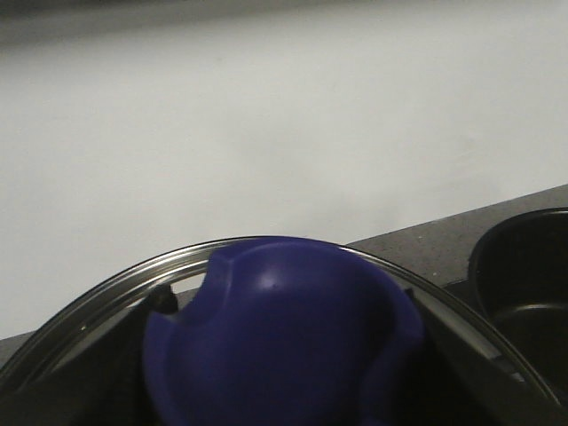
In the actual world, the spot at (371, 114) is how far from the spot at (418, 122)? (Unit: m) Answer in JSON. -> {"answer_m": 0.055}
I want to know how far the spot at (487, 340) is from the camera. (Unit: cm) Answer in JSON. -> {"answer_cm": 16.7}
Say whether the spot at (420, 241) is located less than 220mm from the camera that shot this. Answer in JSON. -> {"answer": false}
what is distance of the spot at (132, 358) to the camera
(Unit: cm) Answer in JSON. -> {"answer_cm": 7.7}
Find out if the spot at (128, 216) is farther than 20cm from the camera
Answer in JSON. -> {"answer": true}
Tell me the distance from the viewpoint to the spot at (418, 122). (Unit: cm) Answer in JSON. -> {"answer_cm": 44.6}
